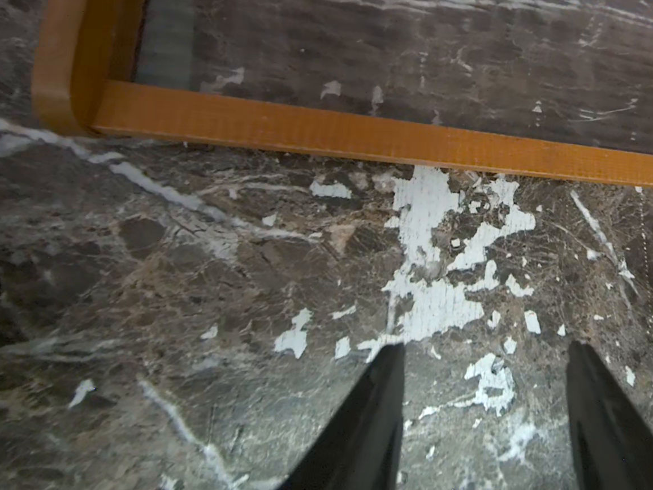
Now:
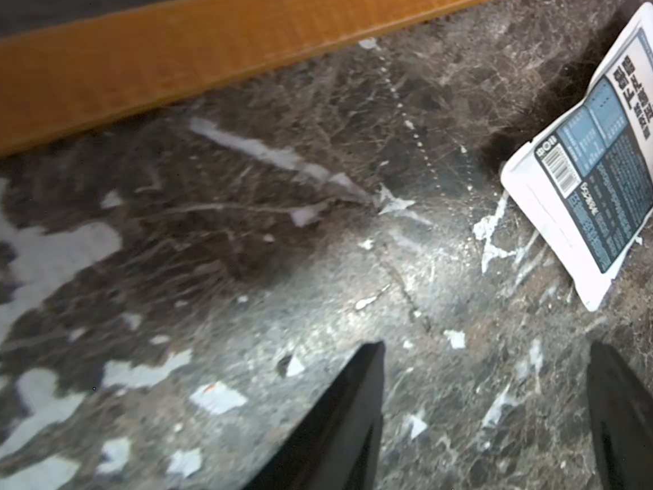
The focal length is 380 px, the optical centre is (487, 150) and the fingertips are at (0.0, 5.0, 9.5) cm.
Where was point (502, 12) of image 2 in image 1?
out of view
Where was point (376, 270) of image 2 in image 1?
[608, 303]
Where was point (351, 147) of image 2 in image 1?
[618, 233]
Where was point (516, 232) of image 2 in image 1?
out of view
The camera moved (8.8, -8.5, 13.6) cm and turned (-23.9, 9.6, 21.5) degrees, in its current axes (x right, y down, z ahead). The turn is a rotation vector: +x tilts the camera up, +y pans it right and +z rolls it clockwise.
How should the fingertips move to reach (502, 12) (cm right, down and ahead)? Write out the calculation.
Same point in image 1: out of view, so can't triangulate
Depth by eye ≈ 16.2 cm
Right of the camera ≈ 0.6 cm
Down from the camera ≈ -5.5 cm
From the fingertips = (right, down, depth) − fingertips = (0.6, -5.5, 16.2) − (0.0, 5.0, 9.5) = (0.6, -10.5, 6.7) cm
Between the fingers? no
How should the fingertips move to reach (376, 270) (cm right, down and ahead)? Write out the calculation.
Same point in image 1: (608, 303)
Lens distortion: small
With the camera's turn undone = (608, 303) rotated by (23.9, -9.6, -21.5) degrees = (552, 100)
Disparity in x = 552 − 376 = 176 px
Pixels from centre = 552 − 487 = 65 px
Depth = (focal length × move right − pixels from centre × move ahead) ÷ disparity = (380 × 8.8 − 65 × 13.6) ÷ 176 = (3344 − 884) ÷ 176 = 2460 ÷ 176 = 14.0 cm
Right of the camera ≈ -4.1 cm
Down from the camera ≈ 4.2 cm
From the fingertips = (right, down, depth) − fingertips = (-4.1, 4.2, 14.0) − (0.0, 5.0, 9.5) = (-4.1, -0.8, 4.5) cm
Between the fingers? no
